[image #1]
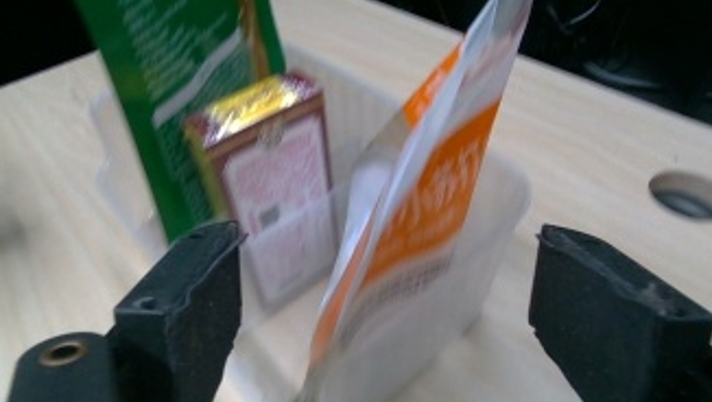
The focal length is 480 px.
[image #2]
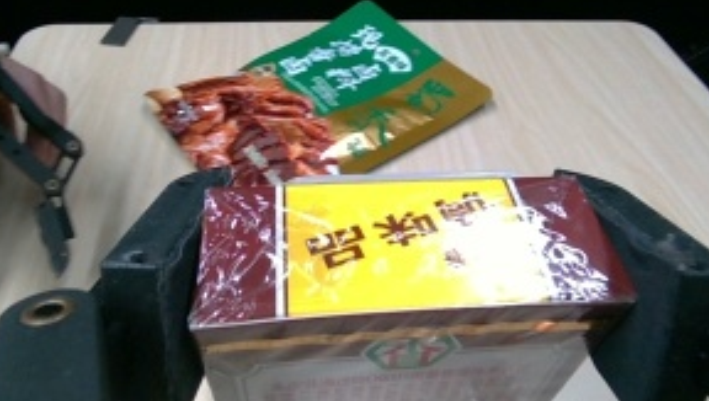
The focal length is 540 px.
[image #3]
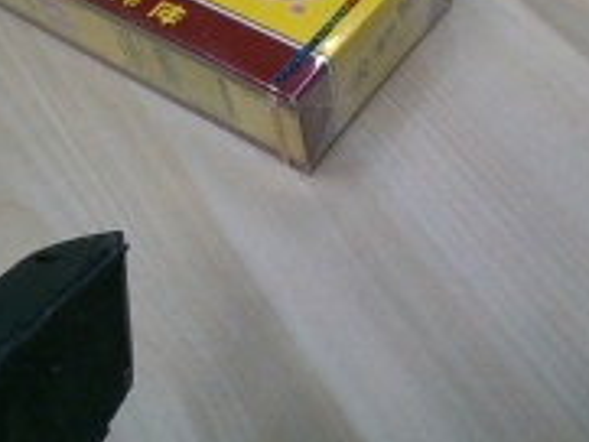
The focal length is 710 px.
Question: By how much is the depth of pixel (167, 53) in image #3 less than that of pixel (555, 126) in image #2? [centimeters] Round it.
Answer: 28 centimeters

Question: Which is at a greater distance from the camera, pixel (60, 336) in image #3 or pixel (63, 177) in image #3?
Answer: pixel (63, 177) in image #3

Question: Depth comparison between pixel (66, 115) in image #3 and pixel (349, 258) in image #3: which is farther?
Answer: pixel (66, 115) in image #3

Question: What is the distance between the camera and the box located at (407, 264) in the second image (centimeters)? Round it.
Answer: about 8 centimeters

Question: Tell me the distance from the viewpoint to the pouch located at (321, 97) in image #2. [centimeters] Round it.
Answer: about 41 centimeters

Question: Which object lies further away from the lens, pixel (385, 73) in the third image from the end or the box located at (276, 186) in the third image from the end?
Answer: pixel (385, 73) in the third image from the end

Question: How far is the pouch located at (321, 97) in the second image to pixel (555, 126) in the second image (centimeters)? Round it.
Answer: about 19 centimeters

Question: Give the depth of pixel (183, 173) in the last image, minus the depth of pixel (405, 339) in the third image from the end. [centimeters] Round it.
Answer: -5 centimeters

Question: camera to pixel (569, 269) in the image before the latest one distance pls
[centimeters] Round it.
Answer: about 8 centimeters

